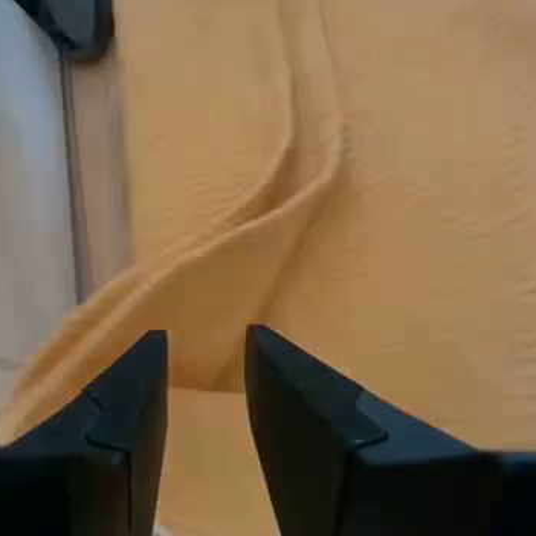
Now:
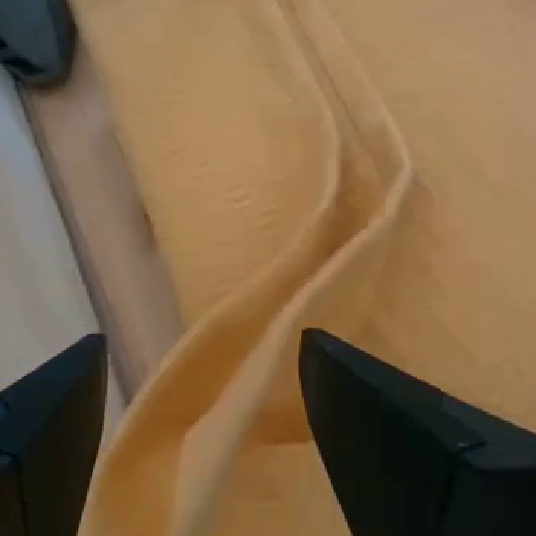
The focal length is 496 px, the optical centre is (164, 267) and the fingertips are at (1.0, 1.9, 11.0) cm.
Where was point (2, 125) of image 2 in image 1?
[32, 92]
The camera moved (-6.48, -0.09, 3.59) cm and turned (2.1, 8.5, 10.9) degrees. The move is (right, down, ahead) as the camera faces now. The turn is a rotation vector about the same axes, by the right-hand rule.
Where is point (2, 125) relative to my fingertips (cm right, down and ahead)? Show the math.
Match in image 1: (32, 92)
Lens distortion: small
Without the rotation = (32, 92) rotated by (-2.1, -8.5, -10.9) degrees = (-79, 139)
Parallax in x = -79 - 2 = -81 px
Pixels from centre = -79 - 164 = -243 px
Depth = (focal length * move right - pixels from centre * move ahead) / parallax = (496 * (-6.48) - (-243) * 3.59) / (-81) = (-3214.08 - (-872.37)) / (-81) = -2341.71 / (-81) = 28.9 cm
Right of the camera = (x - centre x) * depth / focal length = (2 - 164) * 28.9 / 496 = -9.4 cm
Down from the camera = (y - centre y) * depth / focal length = (125 - 267) * 28.9 / 496 = -8.3 cm
Offset = (right, down, depth) - fingertips = (-9.4, -8.3, 28.9) - (1.0, 1.9, 11.0) = (-10.4, -10.2, 17.9) cm
Would closing now pinch that exact spot? no
